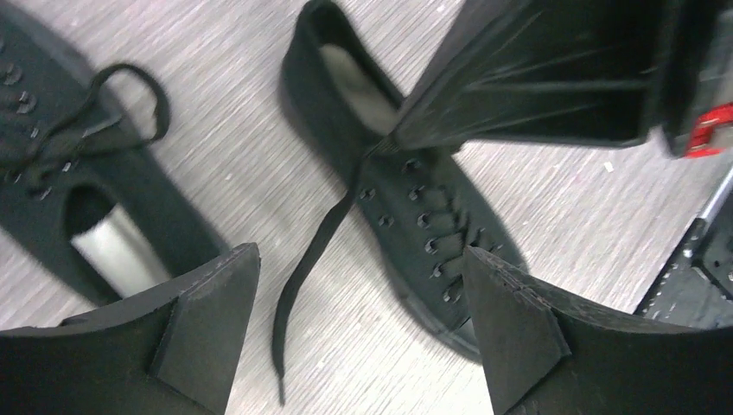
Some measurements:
Prompt: From the shoe located at 431,216, is the gripper toward the left or right edge of the image?
1: left 2: right
Response: 1

Prompt: Would the gripper's fingertips be past the pale insole located at 370,104 after a 2 inches push forward?
1: No 2: Yes
Response: 1

Prompt: If the camera-carrying gripper advances 2.8 inches, do the fingertips travel past the point even with the shoe located at 431,216?
1: No 2: Yes
Response: 2

Prompt: To bring the pale insole located at 370,104 over to the shoe located at 431,216, does the robot need to move it down or up in the image?
1: up 2: down
Response: 2

